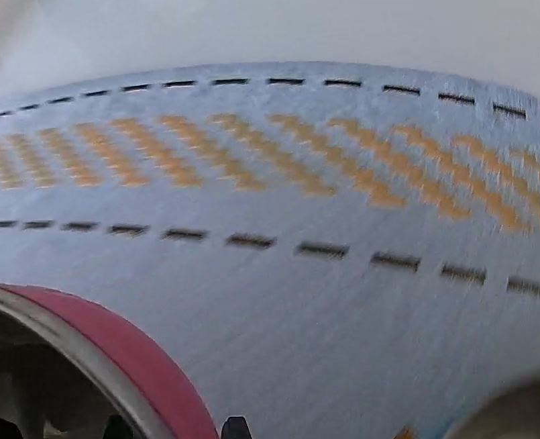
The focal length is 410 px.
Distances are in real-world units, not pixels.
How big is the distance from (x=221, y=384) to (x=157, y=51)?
27.7cm

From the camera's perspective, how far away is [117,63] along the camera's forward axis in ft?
1.103

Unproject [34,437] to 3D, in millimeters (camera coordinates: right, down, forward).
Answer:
(-78, 71, 108)

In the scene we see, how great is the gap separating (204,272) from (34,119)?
236 millimetres

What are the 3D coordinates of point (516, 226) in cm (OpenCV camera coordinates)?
(14.4, -0.6, 21.1)

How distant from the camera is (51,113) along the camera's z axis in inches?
12.80

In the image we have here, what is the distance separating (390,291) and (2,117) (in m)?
0.379

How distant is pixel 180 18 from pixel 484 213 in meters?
0.296

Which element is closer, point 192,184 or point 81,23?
point 192,184

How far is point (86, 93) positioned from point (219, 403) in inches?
10.96

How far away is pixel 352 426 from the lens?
0.177 m

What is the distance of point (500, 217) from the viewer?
0.705 feet

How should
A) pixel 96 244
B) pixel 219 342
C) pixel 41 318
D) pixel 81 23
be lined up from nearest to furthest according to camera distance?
1. pixel 41 318
2. pixel 219 342
3. pixel 96 244
4. pixel 81 23

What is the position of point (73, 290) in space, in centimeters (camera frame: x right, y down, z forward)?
(-12.2, 4.2, 23.5)

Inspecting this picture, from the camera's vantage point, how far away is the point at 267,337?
20.4 centimetres

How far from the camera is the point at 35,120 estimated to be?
0.326 meters

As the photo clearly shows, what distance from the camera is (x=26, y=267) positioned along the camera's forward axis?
0.829ft

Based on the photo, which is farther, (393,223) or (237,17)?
(237,17)

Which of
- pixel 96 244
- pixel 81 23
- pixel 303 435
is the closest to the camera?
pixel 303 435

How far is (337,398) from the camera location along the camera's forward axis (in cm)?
18.5

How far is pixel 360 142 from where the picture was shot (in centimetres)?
25.0

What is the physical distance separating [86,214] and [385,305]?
198 millimetres

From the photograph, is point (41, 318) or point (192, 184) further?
point (192, 184)
